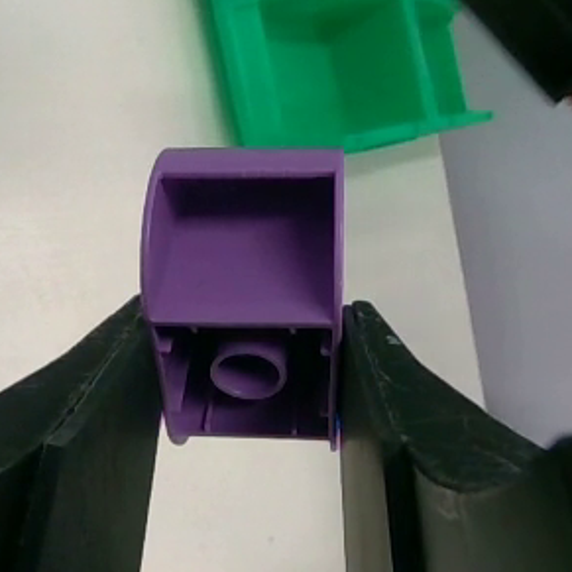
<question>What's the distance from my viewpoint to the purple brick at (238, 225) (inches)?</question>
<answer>about 5.2 inches</answer>
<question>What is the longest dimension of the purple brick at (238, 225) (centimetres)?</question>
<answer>about 5.3 centimetres</answer>
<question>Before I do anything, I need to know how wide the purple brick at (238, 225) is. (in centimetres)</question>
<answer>about 3.2 centimetres</answer>
